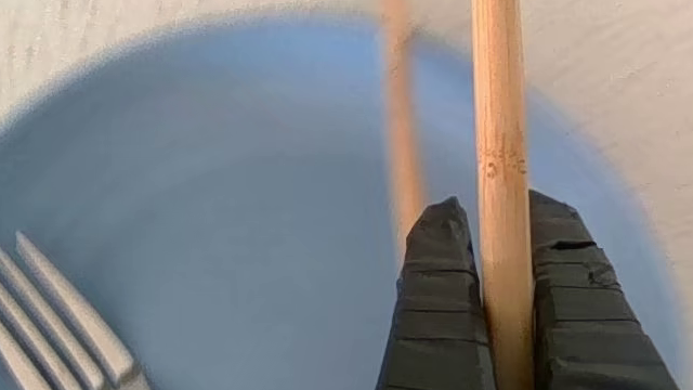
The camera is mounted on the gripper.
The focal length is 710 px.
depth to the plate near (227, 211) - 21.7 cm
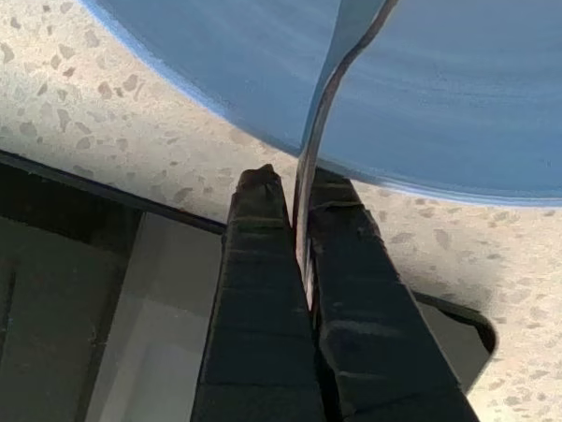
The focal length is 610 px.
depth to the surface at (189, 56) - 11.0 cm
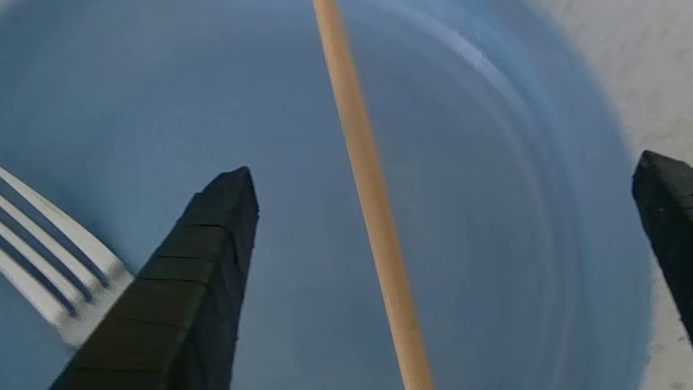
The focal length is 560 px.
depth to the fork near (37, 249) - 17.9 cm
